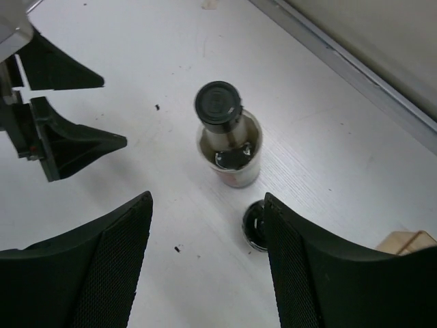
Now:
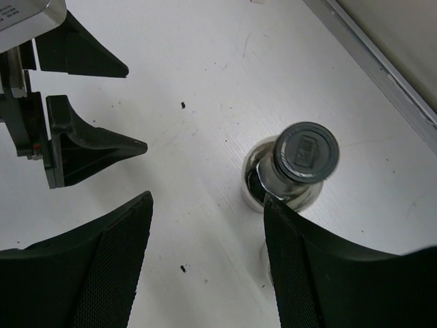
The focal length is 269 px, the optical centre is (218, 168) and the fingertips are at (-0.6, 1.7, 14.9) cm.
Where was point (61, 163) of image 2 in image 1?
[51, 154]
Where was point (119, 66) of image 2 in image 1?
[95, 78]
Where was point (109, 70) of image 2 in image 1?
[87, 82]
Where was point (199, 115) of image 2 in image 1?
[172, 114]
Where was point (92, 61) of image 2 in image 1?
[71, 76]
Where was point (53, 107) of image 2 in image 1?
[36, 106]
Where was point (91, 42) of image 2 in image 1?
[63, 59]
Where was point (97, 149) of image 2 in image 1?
[80, 141]
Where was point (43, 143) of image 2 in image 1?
[36, 143]
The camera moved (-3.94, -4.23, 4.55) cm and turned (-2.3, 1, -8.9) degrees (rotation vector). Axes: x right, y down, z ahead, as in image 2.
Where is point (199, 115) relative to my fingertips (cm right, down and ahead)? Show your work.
In image 1: (172, 114)
Lens distortion: small
Corrected for the turn = (172, 114) rotated by (2.3, -1, 8.9) degrees = (177, 96)
Disparity in x = 177 - 199 = -22 px
Pixels from centre = 177 - 218 = -41 px
Depth = (focal length · move right - pixels from centre · move ahead) / disparity = (269 · (-3.94) - (-41) · 4.55) / (-22) = (-1059.86 - (-186.55)) / (-22) = -873.31 / (-22) = 39.7 cm
Right of the camera ≈ -2.9 cm
Down from the camera ≈ -7.7 cm
From the fingertips = (right, down, depth) - fingertips = (-2.9, -7.7, 39.7) - (-0.6, 1.7, 14.9) = (-2.3, -9.4, 24.8) cm
Between the fingers? no
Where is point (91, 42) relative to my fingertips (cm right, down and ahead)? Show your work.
In image 1: (63, 59)
Lens distortion: small
Corrected for the turn = (63, 59) rotated by (2.3, -1, 8.9) degrees = (74, 21)
Disparity in y = 21 - 42 = -21 px
Pixels from centre = 21 - 168 = -147 px
Depth = (focal length · move down - pixels from centre · move ahead) / disparity = (269 · (-4.23) - (-147) · 4.55) / (-21) = (-1137.87 - (-668.85)) / (-21) = -469.02 / (-21) = 22.3 cm
Right of the camera ≈ -10.8 cm
Down from the camera ≈ -10.6 cm
From the fingertips = (right, down, depth) - fingertips = (-10.8, -10.6, 22.3) - (-0.6, 1.7, 14.9) = (-10.2, -12.3, 7.4) cm
Between the fingers? no
